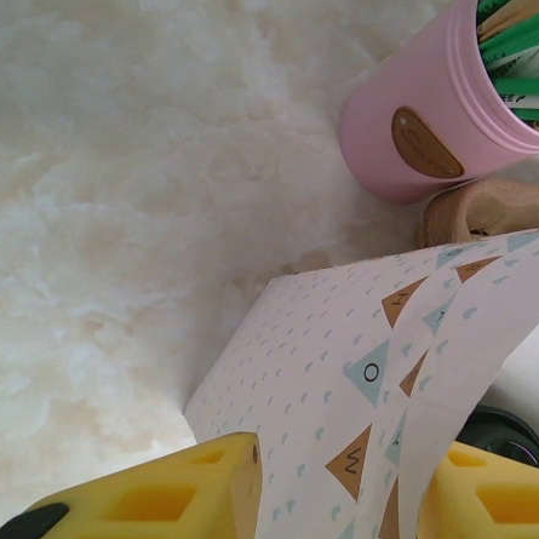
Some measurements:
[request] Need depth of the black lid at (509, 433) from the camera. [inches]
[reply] 10.0
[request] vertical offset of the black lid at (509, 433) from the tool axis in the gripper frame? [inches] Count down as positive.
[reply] 4.4
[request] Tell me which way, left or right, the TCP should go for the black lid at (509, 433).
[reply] right
